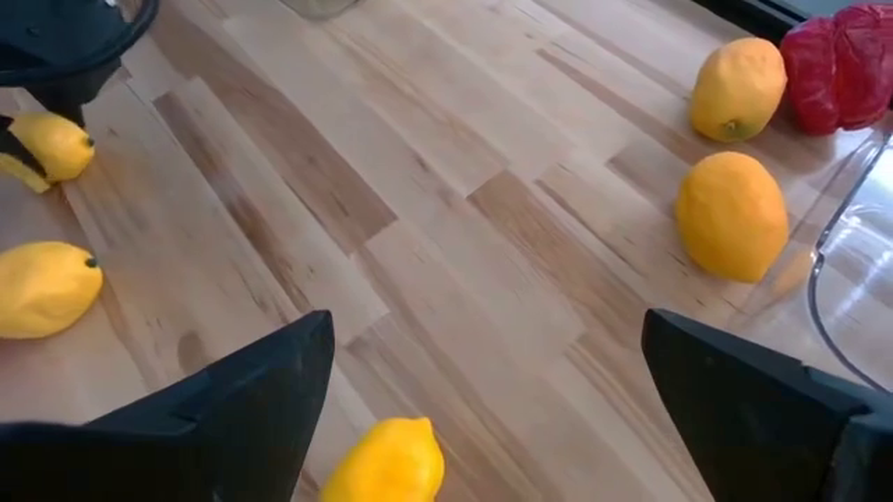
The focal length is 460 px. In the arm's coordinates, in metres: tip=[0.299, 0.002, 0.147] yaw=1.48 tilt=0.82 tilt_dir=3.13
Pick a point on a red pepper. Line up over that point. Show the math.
Red pepper: at (835, 49)
Where the gripper would land: (500, 414)
Gap right in the image ≈ 0.220 m
Gap up in the image ≈ 0.209 m
Image right, in the arm's axes = (cos(yaw), sin(yaw)) = (cos(1.48), sin(1.48)) = (0.091, 0.996)
Image up, in the arm's axes = (-sin(yaw), cos(yaw)) = (-0.996, 0.091)
Move = gap right × image right + gap up × image up = 0.220 × (0.091, 0.996) + 0.209 × (-0.996, 0.091) = (-0.188, 0.238) m
New position = tip + move = (0.299, 0.002) + (-0.188, 0.238) = (0.111, 0.240) m
Distance to move = √((-0.188)² + 0.238²) = 0.303 m
Already lined up (within 0.02 m)? 0.303 ≥ 0.02, so no
